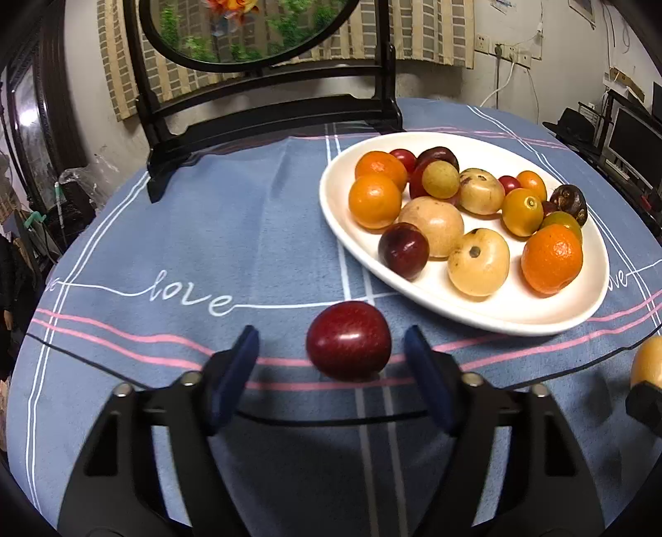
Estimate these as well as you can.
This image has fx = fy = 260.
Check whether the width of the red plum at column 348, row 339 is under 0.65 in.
Nope
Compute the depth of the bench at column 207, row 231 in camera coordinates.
Approximately 7.9 in
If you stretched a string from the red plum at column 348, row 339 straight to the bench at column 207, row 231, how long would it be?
Approximately 6.4 in
